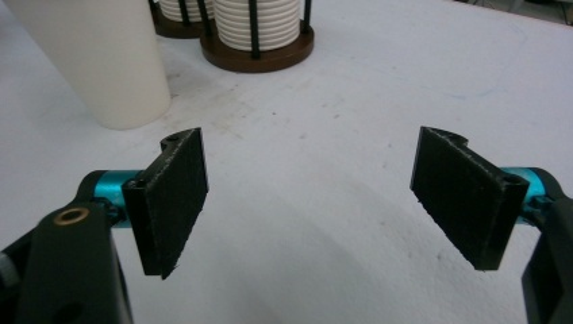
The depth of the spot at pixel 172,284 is 12.9 cm.
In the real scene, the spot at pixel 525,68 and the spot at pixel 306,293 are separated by 26.4 cm, point to point.
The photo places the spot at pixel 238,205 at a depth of 15.7 cm.
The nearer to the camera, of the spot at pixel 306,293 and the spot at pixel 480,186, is the spot at pixel 480,186.
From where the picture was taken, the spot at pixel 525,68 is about 24.5 cm away.
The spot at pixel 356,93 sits 22.5 cm from the camera.
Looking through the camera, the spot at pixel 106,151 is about 18.7 cm away.
